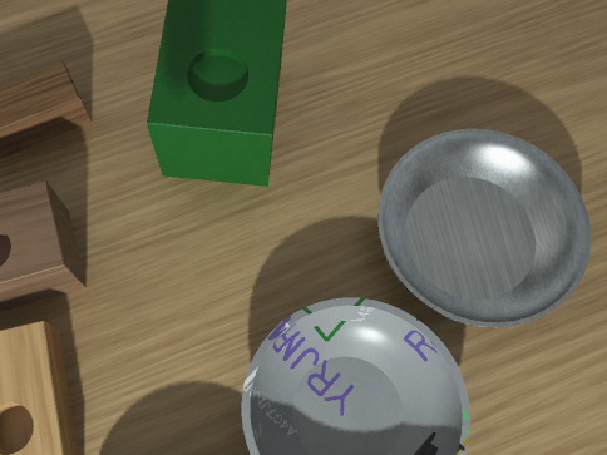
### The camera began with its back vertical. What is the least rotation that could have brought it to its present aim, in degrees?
68

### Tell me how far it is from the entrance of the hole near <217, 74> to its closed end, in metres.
0.005

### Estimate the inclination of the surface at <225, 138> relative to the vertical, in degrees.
0

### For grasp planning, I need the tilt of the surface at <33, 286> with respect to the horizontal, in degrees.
90

